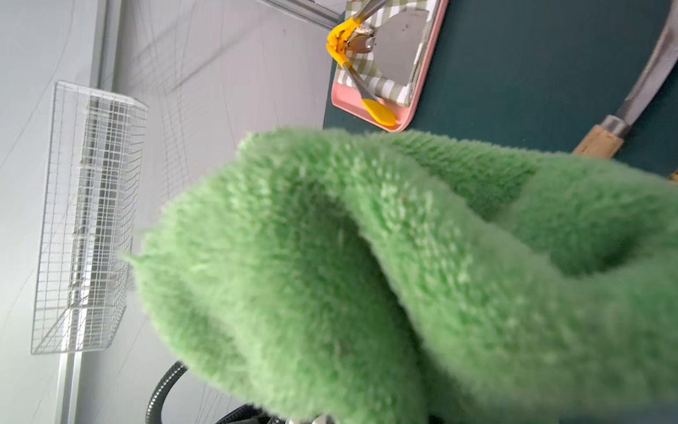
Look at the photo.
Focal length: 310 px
Q1. Depth check: which is nearer the camera, the surface at [184, 310] or the surface at [508, 27]?
A1. the surface at [184, 310]

Q2. does the surface at [97, 305] sit closer to the lens than the surface at [293, 268] does
A2. nope

Q3. Please report the distance between the lens and the surface at [642, 23]. [cm]
A3. 19 centimeters

Q4. Quick check: how far is the surface at [184, 310] from the surface at [106, 209], in cm?
A4. 67 centimeters

Q5. In three-dimensional space, how far apart are the surface at [642, 23] and the surface at [97, 305], in cm?
A5. 83 centimeters

Q6. Find the distance between the surface at [106, 209] and the camera. [cm]
A6. 62 centimeters

Q7. what depth is the surface at [119, 379] at
[cm]
A7. 70 centimeters

Q8. Estimate, in the real 3D scene, the distance from the surface at [119, 379] to the surface at [293, 268]. [cm]
A8. 83 centimeters

